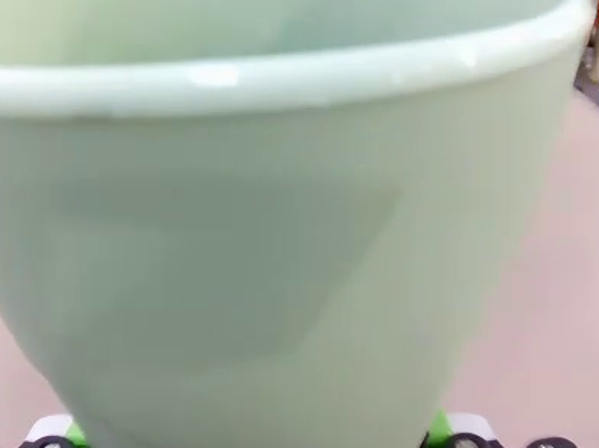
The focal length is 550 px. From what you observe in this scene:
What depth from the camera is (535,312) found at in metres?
0.27

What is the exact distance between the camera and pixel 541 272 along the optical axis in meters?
0.29

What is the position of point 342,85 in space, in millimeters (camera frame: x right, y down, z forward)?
(3, -10, 38)

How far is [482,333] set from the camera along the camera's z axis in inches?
10.41

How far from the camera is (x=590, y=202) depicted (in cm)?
34.4

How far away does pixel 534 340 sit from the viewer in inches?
10.17

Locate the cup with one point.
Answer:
(244, 190)

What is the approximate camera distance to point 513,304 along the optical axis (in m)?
0.28

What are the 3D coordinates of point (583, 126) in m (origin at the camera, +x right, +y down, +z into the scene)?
(0.241, -0.080, 0.422)

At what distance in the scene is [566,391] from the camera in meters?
0.23

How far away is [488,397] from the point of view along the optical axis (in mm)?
235
